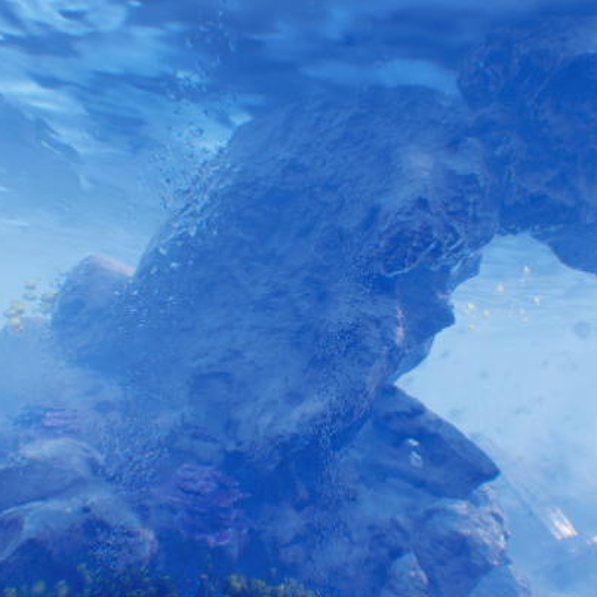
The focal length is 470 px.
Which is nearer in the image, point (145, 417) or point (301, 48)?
point (301, 48)

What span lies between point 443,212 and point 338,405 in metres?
4.96

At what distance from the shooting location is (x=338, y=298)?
12.0 metres

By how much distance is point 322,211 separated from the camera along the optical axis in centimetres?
1261

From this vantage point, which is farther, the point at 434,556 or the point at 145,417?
the point at 145,417

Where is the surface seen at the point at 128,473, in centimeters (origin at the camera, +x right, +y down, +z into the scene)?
(-394, 410, 1128)

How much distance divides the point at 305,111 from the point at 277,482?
9345 mm

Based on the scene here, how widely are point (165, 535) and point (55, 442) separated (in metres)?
3.40

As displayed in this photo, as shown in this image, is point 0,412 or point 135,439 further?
point 0,412

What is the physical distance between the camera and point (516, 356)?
69016 mm

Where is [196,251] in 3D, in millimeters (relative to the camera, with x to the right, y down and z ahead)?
(-2868, -1335, 13737)

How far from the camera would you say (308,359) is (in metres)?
12.1

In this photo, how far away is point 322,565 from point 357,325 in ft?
17.4

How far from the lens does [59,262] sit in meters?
43.8

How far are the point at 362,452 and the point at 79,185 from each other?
1764 cm

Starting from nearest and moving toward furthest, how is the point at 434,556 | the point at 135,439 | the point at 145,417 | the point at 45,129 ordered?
the point at 434,556 → the point at 135,439 → the point at 145,417 → the point at 45,129

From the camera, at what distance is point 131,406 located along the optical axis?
1412cm

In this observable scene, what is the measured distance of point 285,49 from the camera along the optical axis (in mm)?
10976

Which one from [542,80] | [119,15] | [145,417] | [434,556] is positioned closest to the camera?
[542,80]

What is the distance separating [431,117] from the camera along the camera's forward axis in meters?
11.4

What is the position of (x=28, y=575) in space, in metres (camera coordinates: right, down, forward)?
(-4.26, 4.42, 7.75)

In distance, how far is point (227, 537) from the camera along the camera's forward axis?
9.16m

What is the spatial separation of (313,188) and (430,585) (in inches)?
382
